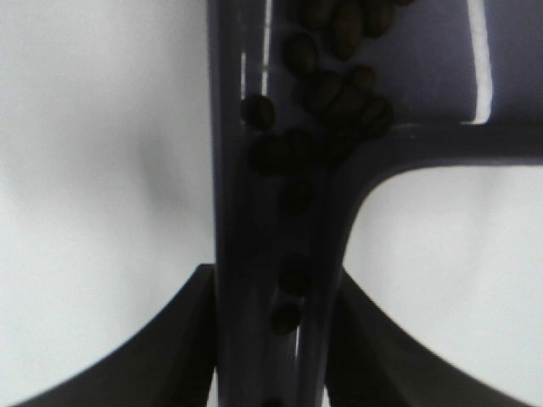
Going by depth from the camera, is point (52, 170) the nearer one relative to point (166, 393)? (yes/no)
No.
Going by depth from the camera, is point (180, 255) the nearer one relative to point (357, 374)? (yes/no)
No.
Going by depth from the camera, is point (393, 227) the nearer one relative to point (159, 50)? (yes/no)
No.
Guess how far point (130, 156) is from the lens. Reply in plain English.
It's roughly 0.138 meters from the lens.
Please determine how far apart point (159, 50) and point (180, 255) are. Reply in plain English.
Best guess: 0.075 meters.
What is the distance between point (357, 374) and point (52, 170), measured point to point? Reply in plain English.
Estimated: 0.112 meters.
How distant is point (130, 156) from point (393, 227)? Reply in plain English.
Approximately 0.100 meters.
